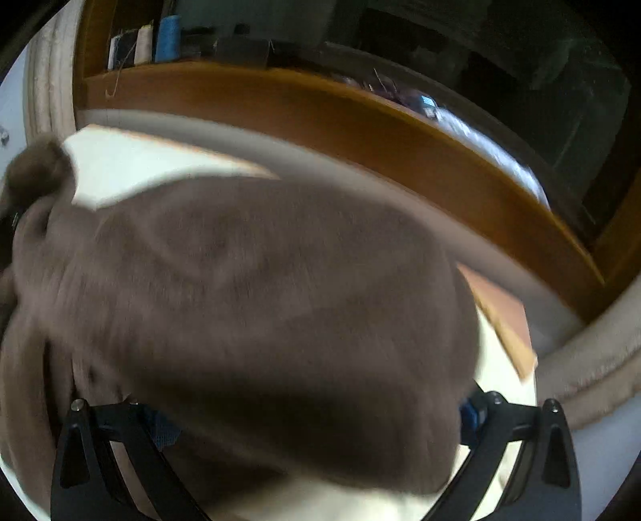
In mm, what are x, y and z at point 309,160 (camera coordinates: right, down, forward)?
(-12, -184, 379)

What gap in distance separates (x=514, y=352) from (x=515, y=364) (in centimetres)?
1.7

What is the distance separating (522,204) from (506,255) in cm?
10.5

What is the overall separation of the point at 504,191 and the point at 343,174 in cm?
26.2

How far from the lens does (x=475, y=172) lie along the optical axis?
0.28 meters

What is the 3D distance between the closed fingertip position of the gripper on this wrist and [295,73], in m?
0.36

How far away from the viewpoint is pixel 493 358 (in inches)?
9.86

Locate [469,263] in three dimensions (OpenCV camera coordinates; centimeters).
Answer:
(28.1, -1.6, 39.6)

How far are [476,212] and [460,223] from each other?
0.04 metres

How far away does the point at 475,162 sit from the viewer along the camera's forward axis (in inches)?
10.82

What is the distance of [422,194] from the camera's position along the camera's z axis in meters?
0.35

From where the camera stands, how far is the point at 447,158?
0.29 m

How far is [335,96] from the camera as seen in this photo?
28.5 centimetres

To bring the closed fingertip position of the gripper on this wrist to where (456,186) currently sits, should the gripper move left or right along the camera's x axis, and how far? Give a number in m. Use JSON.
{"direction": "right", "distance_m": 0.211}

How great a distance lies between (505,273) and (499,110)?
0.30 meters

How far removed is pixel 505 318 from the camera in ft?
1.01

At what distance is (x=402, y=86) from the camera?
31.5 cm

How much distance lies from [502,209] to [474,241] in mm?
78

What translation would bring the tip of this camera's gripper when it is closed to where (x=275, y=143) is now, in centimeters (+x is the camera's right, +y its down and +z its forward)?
(-7.1, -25.3, 24.3)

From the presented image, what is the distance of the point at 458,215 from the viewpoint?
349 millimetres

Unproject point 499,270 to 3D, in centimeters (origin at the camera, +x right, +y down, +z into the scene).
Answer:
(34.3, -0.3, 37.4)
